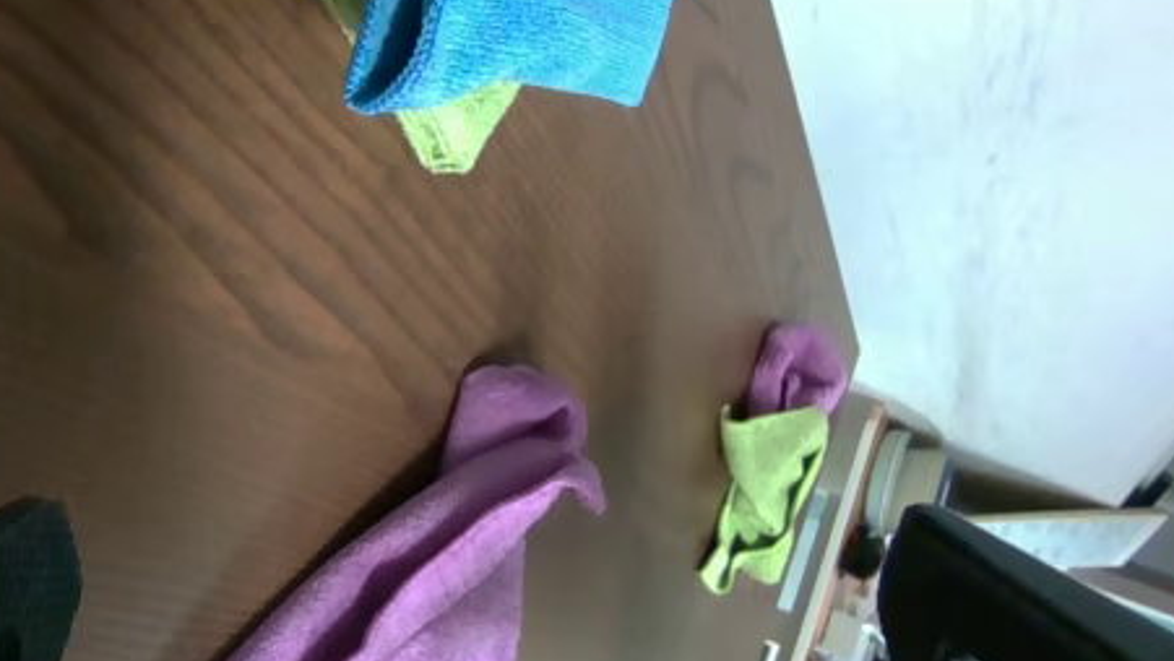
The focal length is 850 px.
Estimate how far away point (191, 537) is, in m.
0.26
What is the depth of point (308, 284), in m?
0.28
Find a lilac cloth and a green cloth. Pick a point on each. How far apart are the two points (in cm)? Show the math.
Lilac cloth: at (803, 376), depth ~ 74.8 cm
Green cloth: at (779, 441), depth ~ 69.9 cm
Gap across the image ~ 6.0 cm
Depth gap = 74.8 - 69.9 = 4.9 cm
Straight-line distance = sqrt(gap across the image**2 + depth gap**2) = sqrt(6.0**2 + 4.9**2) = 7.7 cm
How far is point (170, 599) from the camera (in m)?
0.26
